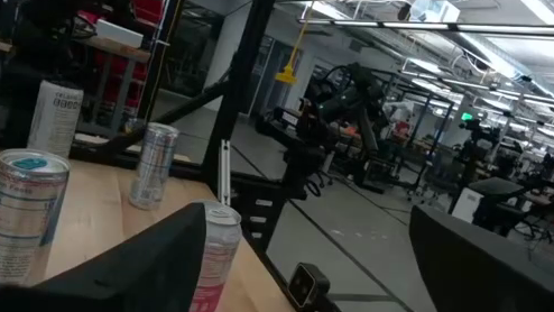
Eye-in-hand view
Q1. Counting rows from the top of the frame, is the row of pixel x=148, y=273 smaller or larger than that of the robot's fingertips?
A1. Larger.

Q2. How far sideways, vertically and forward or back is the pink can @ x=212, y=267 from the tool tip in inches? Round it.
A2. 3 inches left, 6 inches down, 8 inches forward.

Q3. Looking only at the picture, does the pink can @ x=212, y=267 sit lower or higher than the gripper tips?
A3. Lower.

